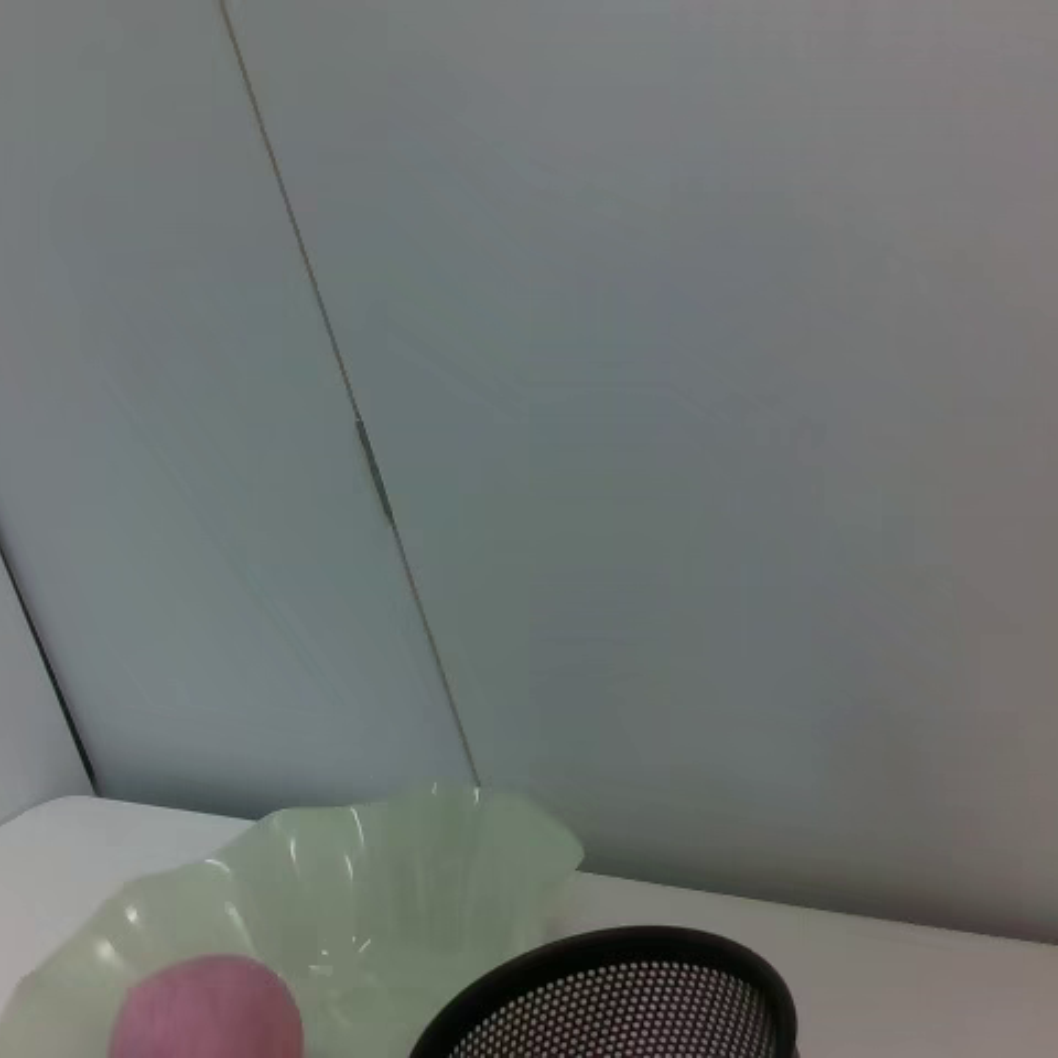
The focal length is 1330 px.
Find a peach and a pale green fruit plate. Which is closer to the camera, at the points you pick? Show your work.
Peach: pixel (206, 1017), depth ≈ 44.1 cm
Pale green fruit plate: pixel (322, 904), depth ≈ 56.2 cm
Comparison: 44.1 < 56.2
Closer to the camera: peach
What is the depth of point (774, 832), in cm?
50.5
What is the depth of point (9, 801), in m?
0.887
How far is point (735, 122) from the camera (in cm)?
41.0
